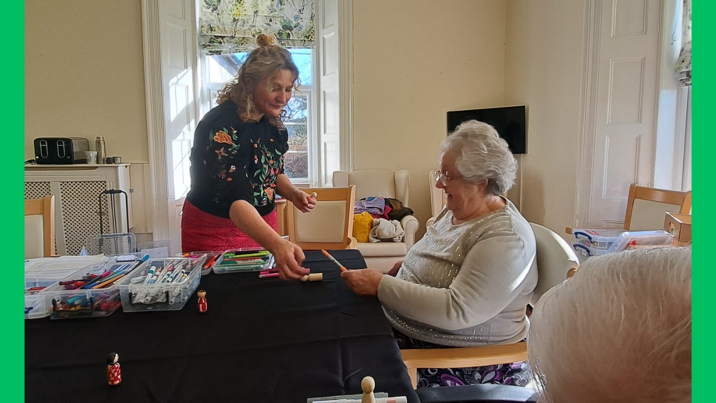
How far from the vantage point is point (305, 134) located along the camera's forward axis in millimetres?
4609

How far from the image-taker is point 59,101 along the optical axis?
3807 mm

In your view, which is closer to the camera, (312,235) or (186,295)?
(186,295)

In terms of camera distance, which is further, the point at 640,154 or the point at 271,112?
the point at 640,154

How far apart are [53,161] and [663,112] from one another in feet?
15.0

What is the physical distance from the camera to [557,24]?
339 centimetres

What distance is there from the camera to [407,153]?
14.3 feet

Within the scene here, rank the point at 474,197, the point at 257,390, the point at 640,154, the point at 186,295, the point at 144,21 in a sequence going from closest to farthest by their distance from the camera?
the point at 257,390
the point at 186,295
the point at 474,197
the point at 640,154
the point at 144,21

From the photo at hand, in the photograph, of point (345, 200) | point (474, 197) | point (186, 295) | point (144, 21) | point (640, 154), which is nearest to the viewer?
point (186, 295)

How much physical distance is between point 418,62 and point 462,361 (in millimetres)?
3702

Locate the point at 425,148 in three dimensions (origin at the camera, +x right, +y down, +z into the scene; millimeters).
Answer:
(698, -548, 4391)

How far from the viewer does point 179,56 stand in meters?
4.05

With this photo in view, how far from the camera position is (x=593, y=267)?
464 mm

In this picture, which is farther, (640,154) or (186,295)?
(640,154)

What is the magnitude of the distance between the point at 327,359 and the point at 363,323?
20 cm

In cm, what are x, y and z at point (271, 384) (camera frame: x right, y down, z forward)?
(-15, 31, 72)

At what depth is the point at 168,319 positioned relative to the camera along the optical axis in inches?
39.6

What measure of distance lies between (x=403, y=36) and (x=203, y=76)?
207 cm

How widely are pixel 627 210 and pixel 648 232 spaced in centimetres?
62

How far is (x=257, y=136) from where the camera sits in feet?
4.63

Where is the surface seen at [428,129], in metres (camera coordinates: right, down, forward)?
(0.73, -0.75, 4.38)

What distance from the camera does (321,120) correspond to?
4.48m

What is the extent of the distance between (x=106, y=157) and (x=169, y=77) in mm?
921
